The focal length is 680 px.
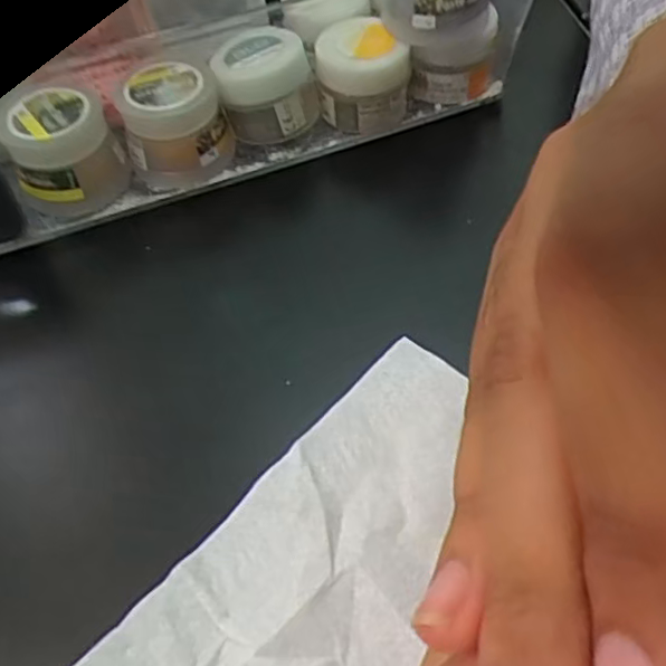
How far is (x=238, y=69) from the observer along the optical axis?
8.47 inches

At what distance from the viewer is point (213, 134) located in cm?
22.2

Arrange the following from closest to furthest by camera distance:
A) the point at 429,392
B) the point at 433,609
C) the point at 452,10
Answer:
the point at 433,609
the point at 429,392
the point at 452,10

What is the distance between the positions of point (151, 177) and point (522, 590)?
0.189 metres

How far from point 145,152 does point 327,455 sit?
0.381ft

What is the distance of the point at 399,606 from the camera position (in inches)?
6.03

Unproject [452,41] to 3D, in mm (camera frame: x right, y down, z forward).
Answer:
(39, -95, 222)

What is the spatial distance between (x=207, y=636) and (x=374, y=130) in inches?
6.62

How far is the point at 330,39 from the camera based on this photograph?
0.232 m

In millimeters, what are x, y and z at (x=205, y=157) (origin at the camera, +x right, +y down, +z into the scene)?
(-42, -57, 222)

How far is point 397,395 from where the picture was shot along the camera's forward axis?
185 millimetres

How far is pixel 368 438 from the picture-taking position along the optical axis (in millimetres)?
179

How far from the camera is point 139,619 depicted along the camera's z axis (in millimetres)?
155

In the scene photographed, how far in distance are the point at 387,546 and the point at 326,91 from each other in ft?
0.488

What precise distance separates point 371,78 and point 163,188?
0.077m

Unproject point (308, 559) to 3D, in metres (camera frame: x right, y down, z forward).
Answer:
(-0.006, 0.053, 0.159)

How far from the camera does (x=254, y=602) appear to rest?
6.12 inches

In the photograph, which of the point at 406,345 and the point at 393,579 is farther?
the point at 406,345

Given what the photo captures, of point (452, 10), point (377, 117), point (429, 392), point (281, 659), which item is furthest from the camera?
point (377, 117)

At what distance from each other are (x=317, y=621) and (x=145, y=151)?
15.1 centimetres

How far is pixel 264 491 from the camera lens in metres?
0.169

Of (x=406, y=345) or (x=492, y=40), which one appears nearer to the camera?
(x=406, y=345)
